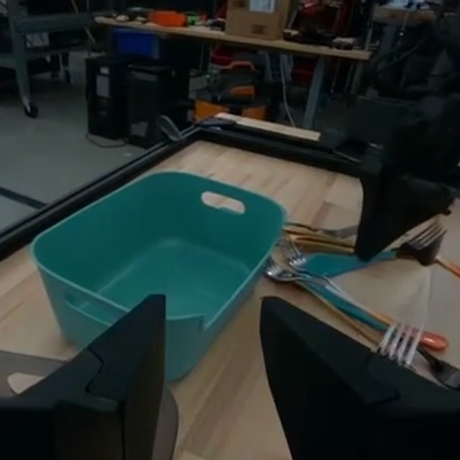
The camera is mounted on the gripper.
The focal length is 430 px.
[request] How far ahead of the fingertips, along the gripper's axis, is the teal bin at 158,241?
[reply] 33.9 centimeters more.
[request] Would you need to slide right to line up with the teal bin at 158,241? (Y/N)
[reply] N
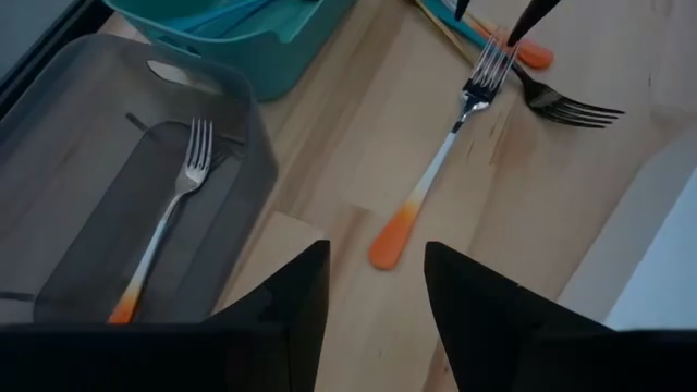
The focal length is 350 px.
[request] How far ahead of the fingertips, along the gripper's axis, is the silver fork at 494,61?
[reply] 20.8 centimeters more.
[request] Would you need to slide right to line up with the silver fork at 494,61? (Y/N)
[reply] Y
